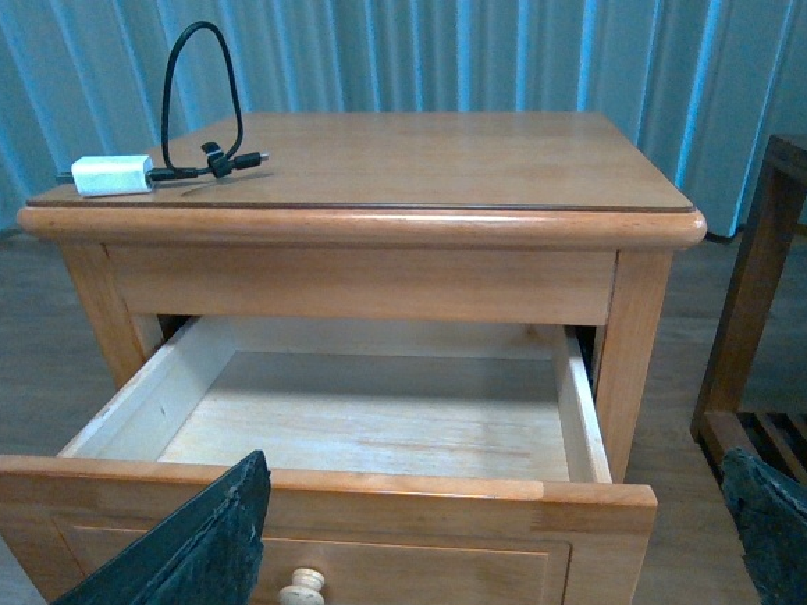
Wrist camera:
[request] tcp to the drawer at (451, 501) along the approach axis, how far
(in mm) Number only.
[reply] 122
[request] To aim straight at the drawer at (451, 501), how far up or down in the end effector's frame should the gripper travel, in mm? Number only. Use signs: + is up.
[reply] -137
